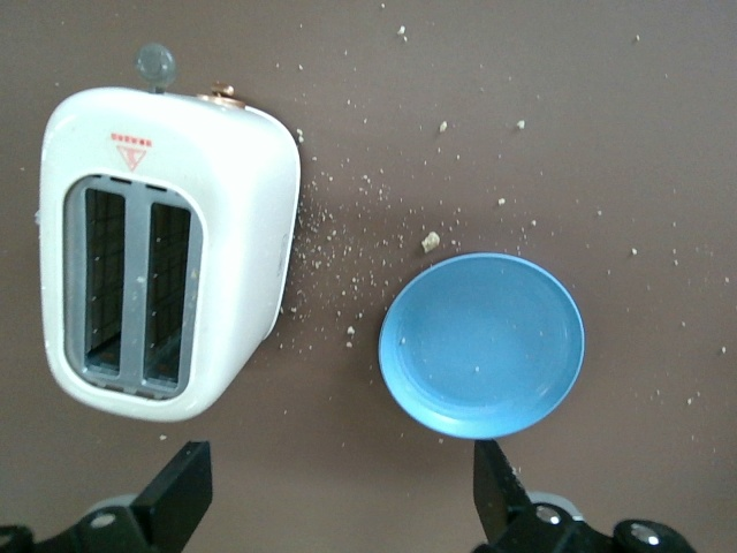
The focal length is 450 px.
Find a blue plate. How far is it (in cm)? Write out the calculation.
Pixel: (481, 339)
Edge pixels: (390, 391), (572, 300)
Apparent size = √((572 - 390)² + (391 - 300)²) = 203 px
True size ≈ 19.5 cm
Distance = focal length · true size / apparent size = 450 · 19.5 / 203 = 43.2 cm
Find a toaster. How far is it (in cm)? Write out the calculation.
Pixel: (167, 210)
Edge pixels: (139, 417), (179, 96)
Apparent size = √((179 - 139)² + (417 - 96)²) = 323 px
True size ≈ 21.8 cm
Distance = focal length · true size / apparent size = 450 · 21.8 / 323 = 30.4 cm
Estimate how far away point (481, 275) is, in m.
0.424
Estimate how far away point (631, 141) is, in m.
0.390
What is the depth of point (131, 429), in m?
0.512
